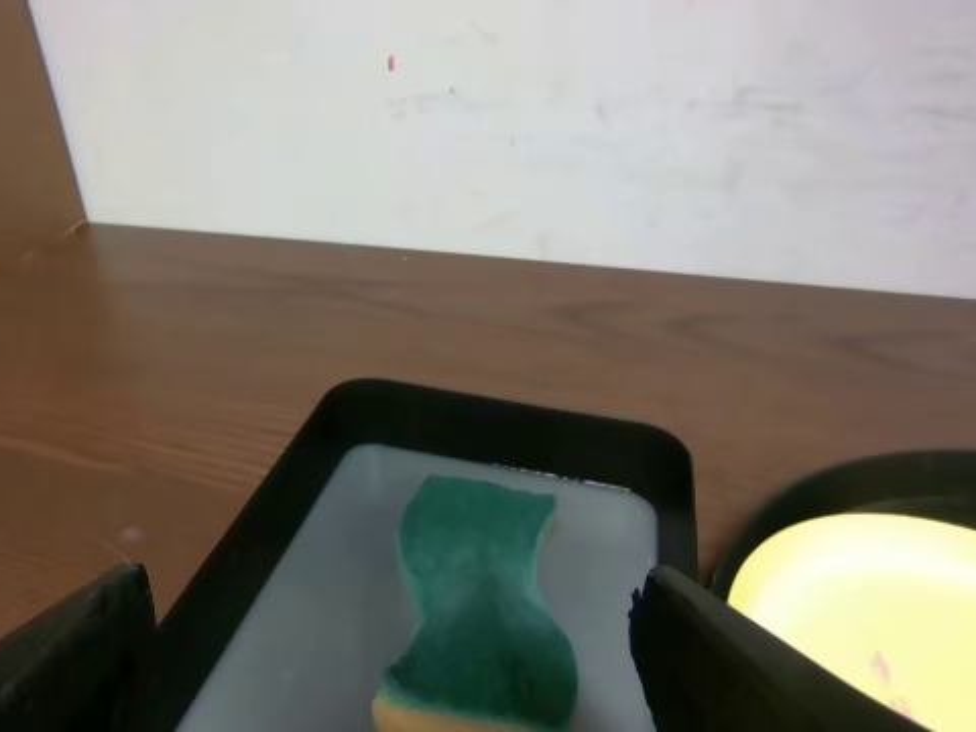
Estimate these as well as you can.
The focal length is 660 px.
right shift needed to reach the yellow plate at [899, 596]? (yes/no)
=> yes
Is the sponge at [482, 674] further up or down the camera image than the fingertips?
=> down
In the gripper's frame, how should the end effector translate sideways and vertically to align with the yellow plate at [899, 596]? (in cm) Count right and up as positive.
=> [21.9, -14.2]
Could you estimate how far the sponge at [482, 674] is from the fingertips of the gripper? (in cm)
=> 15.6
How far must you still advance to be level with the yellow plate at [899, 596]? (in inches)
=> 5.5
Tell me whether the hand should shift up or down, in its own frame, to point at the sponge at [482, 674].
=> down
